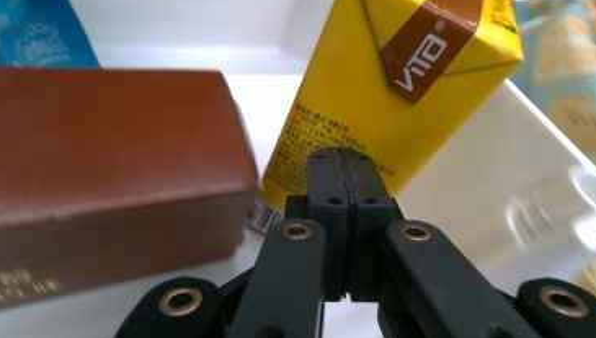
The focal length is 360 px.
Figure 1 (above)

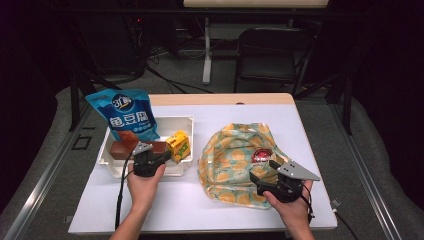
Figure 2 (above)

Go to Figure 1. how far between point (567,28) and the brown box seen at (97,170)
In the real scene, point (567,28) and the brown box seen at (97,170) are separated by 21.0 centimetres, point to point.
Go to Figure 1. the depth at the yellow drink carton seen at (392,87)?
The yellow drink carton seen at (392,87) sits 8.6 centimetres from the camera.
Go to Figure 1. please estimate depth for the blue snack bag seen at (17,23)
The distance from the camera to the blue snack bag seen at (17,23) comes out to 12.2 centimetres.
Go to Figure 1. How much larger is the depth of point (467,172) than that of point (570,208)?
The depth offset of point (467,172) relative to point (570,208) is 4.2 centimetres.
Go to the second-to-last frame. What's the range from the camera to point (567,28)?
The scene depth at point (567,28) is 16.8 centimetres.
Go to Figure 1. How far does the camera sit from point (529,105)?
Point (529,105) has a depth from the camera of 12.1 centimetres.
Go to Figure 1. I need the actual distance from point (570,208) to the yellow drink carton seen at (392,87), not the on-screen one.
The vector from point (570,208) to the yellow drink carton seen at (392,87) has a length of 6.7 centimetres.
